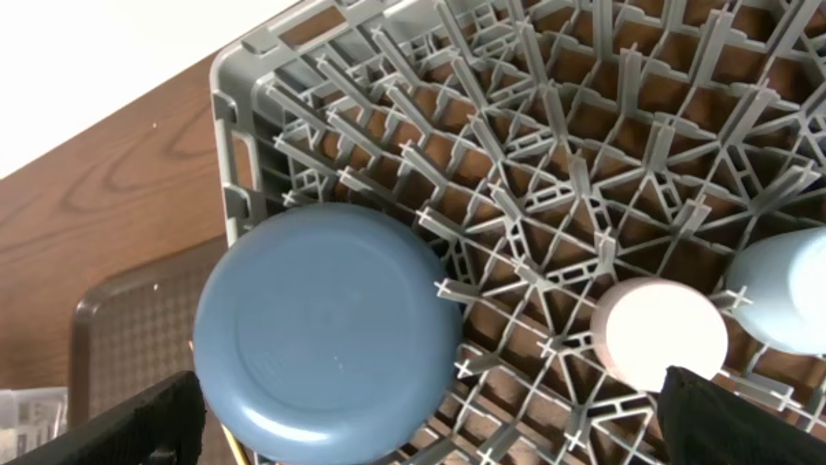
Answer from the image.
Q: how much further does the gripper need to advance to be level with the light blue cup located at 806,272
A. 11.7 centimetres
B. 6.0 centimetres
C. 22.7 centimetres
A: A
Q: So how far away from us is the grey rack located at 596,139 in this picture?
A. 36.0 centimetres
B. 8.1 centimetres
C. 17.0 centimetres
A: A
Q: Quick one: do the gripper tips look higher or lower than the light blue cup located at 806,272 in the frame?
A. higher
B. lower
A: B
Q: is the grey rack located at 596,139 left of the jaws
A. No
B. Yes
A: A
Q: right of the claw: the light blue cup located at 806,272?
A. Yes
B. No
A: A
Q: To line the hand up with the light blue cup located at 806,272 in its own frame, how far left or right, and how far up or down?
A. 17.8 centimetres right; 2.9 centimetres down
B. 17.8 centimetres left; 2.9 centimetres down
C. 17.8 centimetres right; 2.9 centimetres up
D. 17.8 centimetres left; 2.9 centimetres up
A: A
